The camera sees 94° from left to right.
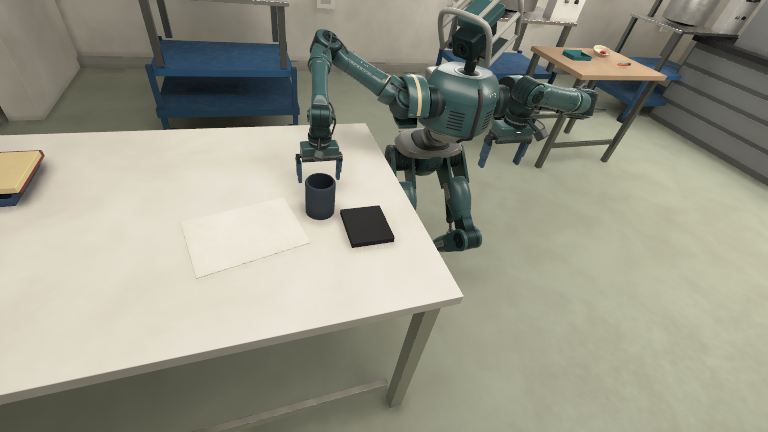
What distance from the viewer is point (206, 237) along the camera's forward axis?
0.984 metres

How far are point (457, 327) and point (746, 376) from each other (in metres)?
1.465

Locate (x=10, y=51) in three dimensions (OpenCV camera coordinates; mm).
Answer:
(-2428, -1069, 2334)

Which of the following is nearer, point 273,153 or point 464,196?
point 273,153

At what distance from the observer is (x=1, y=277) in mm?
819

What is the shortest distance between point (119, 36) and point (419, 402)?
395.5 cm

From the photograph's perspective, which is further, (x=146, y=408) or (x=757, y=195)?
(x=757, y=195)

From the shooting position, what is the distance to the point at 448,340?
1.721 metres

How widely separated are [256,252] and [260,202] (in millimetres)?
213

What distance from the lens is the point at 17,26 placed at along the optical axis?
2.440 meters

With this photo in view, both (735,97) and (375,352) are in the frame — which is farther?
(735,97)

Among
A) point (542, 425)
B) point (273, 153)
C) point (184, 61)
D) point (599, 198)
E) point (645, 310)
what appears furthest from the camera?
point (599, 198)

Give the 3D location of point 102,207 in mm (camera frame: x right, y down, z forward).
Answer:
(-799, -24, 1019)

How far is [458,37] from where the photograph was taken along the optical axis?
1.112 metres

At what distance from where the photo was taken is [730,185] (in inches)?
129.09

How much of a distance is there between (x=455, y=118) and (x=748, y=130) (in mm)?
3899

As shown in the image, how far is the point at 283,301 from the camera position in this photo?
0.870 m

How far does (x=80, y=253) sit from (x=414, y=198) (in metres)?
1.120

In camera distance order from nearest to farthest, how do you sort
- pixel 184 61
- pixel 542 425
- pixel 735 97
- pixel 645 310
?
1. pixel 542 425
2. pixel 645 310
3. pixel 184 61
4. pixel 735 97

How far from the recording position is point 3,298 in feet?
2.570

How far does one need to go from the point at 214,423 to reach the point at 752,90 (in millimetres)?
4932

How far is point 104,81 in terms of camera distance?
3170 mm

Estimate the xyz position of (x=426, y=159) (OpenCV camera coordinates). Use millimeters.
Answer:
(183, -243, 1543)
